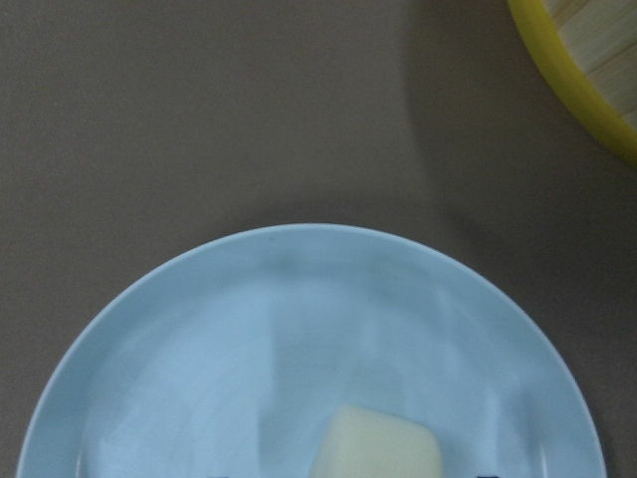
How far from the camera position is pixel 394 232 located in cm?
16.8

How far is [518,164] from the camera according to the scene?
16.9 centimetres

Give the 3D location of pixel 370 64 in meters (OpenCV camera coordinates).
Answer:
(0.019, -0.065, 0.169)

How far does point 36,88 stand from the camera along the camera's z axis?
16.8 cm

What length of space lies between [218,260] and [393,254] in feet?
0.19

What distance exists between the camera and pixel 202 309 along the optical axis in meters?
0.16

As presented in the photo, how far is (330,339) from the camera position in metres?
0.16

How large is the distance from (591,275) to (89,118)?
192 mm

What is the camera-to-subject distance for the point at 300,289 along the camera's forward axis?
163 mm

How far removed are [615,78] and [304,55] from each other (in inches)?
4.04

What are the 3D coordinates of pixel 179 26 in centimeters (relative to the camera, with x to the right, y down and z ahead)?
(-5.1, -7.9, 16.9)

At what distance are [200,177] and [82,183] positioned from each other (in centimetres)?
4.3

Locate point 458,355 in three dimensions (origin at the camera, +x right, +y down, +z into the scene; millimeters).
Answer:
(49, 40, 161)

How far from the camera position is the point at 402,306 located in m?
0.16

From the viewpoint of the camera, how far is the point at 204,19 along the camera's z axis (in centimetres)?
16.9

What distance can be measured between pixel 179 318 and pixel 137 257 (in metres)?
0.03

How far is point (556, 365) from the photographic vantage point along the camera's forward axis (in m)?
0.14

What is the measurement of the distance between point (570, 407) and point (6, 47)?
0.762 feet
